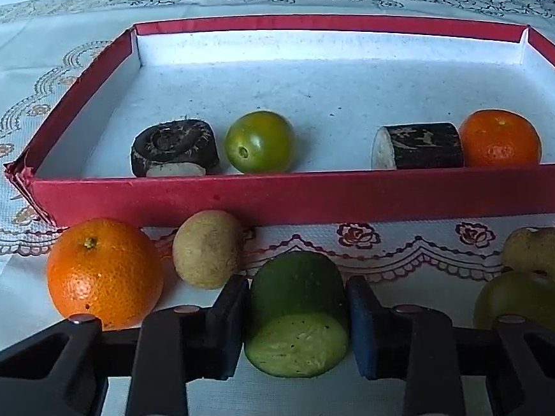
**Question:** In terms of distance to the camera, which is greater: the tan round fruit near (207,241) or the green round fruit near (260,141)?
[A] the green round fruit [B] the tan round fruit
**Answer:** [A]

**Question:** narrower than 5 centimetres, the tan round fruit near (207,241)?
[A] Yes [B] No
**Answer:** [A]

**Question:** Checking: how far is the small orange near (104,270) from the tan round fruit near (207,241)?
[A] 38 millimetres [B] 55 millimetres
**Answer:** [A]

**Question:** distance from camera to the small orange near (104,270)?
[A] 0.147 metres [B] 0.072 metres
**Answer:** [A]

